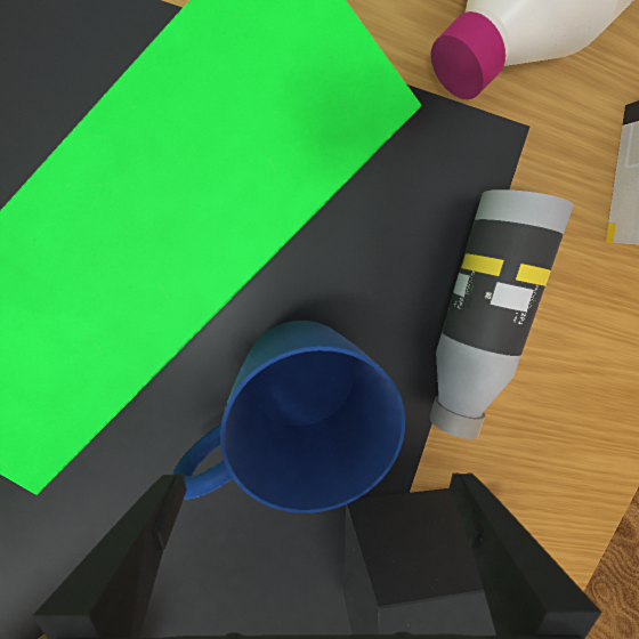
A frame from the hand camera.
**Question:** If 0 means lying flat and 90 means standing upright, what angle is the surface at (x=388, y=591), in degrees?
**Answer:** about 90 deg

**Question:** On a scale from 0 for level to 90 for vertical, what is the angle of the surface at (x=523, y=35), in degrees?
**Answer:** about 47 deg

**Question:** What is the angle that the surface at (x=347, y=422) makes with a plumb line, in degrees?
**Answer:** about 7 deg

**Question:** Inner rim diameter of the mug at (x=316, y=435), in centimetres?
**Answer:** about 8 cm

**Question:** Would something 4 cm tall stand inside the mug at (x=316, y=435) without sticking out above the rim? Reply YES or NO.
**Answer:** YES

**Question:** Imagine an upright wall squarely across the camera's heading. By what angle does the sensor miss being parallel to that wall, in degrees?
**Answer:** about 73 deg

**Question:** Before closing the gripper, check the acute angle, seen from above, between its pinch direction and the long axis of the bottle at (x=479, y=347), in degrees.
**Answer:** about 78 deg

